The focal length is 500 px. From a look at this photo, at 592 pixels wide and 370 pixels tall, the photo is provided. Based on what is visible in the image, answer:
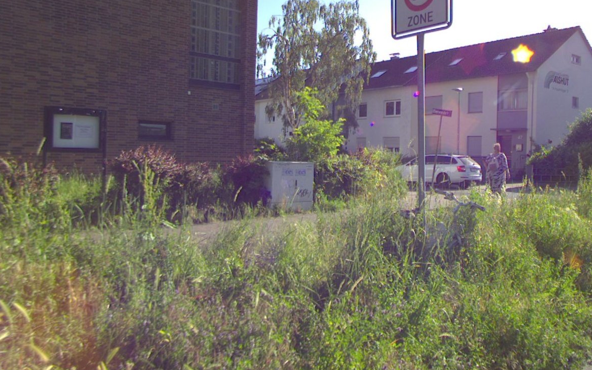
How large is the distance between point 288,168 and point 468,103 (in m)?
24.8

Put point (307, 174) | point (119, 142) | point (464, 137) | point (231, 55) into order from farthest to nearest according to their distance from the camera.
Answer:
point (464, 137)
point (231, 55)
point (119, 142)
point (307, 174)

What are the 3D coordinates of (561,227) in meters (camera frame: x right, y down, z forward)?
(2.99, 0.46, 5.54)

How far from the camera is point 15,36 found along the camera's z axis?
36.7 feet

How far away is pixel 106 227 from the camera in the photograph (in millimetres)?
8482

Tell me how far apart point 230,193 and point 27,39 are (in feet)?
19.2

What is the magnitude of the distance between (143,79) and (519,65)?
23.6 meters

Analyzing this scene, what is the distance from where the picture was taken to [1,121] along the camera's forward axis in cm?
1115

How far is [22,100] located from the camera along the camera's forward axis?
1137cm

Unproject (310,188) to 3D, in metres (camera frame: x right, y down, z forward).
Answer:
(0.33, 0.07, 10.92)

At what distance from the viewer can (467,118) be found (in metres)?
32.1

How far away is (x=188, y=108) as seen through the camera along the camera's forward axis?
1382cm

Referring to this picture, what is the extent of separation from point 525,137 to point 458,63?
7.80 metres

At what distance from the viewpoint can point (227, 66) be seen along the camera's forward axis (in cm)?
1472

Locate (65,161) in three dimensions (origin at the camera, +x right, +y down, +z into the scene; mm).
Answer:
(-5379, -548, 11994)

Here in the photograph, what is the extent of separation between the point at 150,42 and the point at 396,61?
3218 centimetres

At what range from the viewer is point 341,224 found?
674 cm

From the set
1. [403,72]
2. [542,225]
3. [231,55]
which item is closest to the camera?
[542,225]

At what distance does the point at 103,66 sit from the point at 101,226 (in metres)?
5.31

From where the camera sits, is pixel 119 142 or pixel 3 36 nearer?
pixel 3 36

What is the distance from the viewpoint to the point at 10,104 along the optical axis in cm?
1121

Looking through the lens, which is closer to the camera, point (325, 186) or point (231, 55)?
point (325, 186)

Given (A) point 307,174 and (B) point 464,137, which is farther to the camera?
(B) point 464,137
